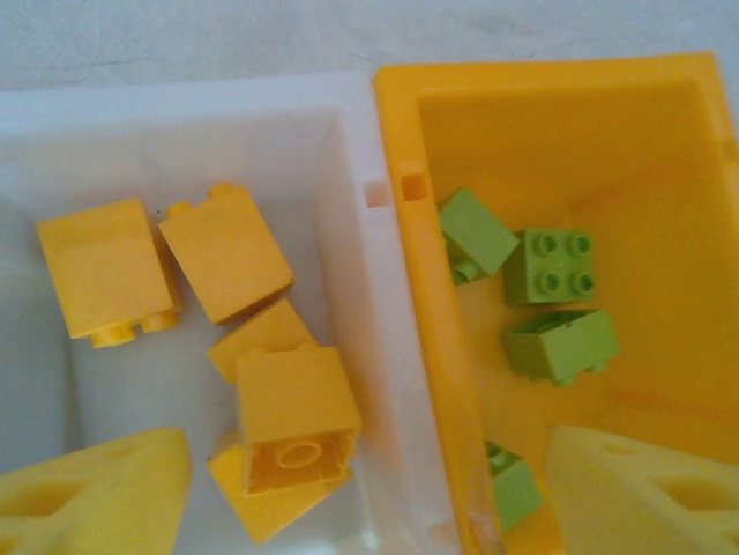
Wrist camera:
[request] For this frame, decide whether the end effector is aligned with the white bin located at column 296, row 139 to within 0.04 m. Reply YES or NO.
[reply] NO.
[request] How far is the small yellow-orange studded plastic brick located at column 224, row 248 from where the fingertips are (meters)?
[reply] 0.088
[request] Along the viewing direction, how far away is the white bin (meters)?
[reply] 0.132
